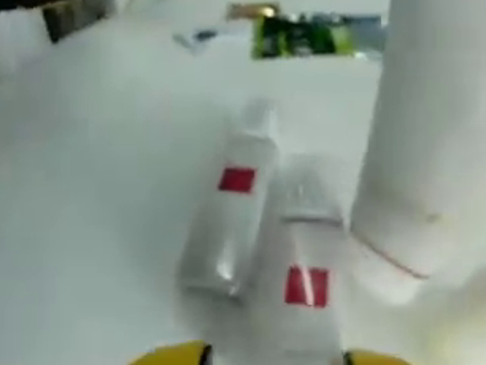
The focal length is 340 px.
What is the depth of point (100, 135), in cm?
21.8
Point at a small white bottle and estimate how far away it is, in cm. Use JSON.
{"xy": [216, 261], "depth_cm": 12.4}
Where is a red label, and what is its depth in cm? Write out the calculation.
Location: (305, 281)
Edge pixels: (285, 284), (328, 289)
Apparent size = √((328 − 285)² + (289 − 284)²) = 43 px
Actual size ≈ 1.5 cm
Distance = focal length × actual size ÷ apparent size = 340 × 1.5 ÷ 43 = 11.9 cm
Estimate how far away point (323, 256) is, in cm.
12.5
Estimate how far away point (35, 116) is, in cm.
24.4
